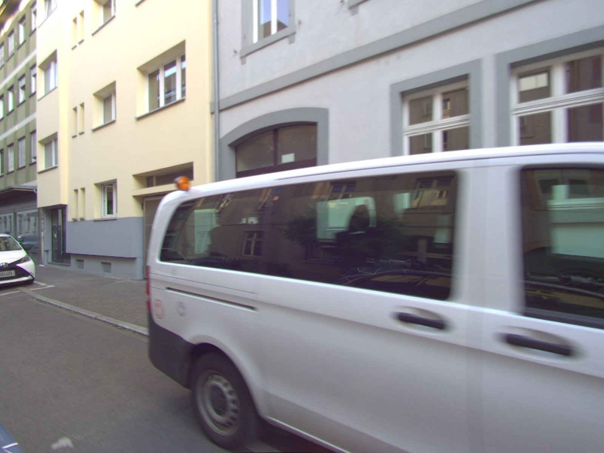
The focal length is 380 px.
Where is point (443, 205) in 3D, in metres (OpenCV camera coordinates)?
(0.64, -0.09, 1.75)

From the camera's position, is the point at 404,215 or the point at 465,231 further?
the point at 404,215

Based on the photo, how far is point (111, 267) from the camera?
37.3 ft

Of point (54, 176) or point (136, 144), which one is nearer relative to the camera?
point (136, 144)

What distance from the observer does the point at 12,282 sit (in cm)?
940

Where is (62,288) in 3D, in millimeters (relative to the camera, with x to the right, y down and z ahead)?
(-6220, 1578, 9434)

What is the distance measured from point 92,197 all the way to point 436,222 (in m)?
12.6

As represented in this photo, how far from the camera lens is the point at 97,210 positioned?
1205 cm

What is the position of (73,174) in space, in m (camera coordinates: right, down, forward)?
(-8.18, -1.79, 12.97)

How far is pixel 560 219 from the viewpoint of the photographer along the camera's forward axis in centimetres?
143

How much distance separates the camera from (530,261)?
151cm

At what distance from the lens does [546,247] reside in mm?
1438

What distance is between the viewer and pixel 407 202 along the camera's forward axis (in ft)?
5.65

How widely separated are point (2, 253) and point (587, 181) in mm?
12116

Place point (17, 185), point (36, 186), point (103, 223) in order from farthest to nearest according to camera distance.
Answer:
point (17, 185) > point (36, 186) > point (103, 223)

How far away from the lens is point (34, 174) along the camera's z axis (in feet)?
52.2

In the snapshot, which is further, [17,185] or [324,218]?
[17,185]

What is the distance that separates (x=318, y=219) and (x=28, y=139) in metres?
19.5

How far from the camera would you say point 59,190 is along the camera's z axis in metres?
13.2

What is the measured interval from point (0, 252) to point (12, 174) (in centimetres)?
1124

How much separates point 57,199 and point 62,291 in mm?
5656

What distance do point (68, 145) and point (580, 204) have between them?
15470 millimetres

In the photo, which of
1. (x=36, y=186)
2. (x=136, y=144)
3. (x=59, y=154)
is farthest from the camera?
(x=36, y=186)
